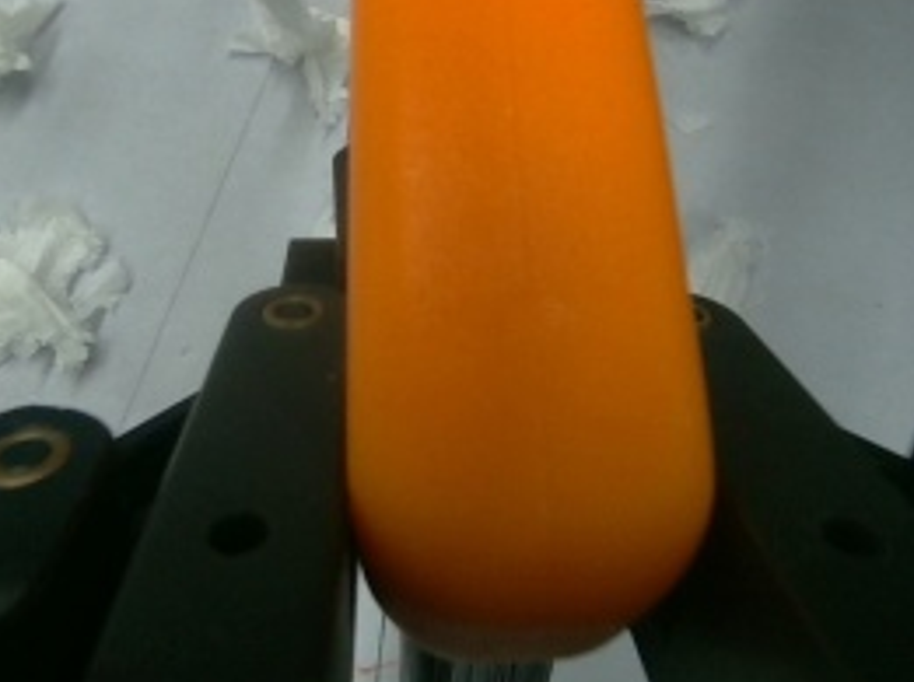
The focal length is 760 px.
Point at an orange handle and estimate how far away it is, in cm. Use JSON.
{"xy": [530, 445], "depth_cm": 6.1}
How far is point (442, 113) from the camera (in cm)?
7.2
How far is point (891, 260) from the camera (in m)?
0.20
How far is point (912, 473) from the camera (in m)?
0.07
